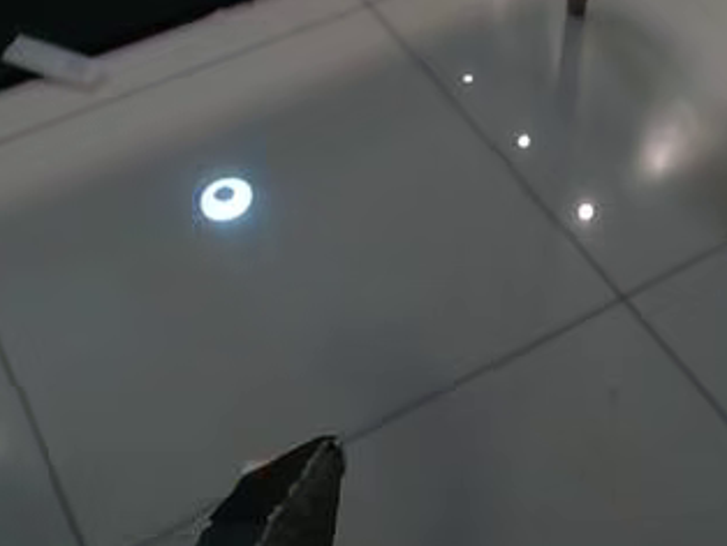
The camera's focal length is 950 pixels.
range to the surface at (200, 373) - 954 millimeters
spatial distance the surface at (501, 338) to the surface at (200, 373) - 293 millimeters
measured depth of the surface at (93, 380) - 963 millimeters
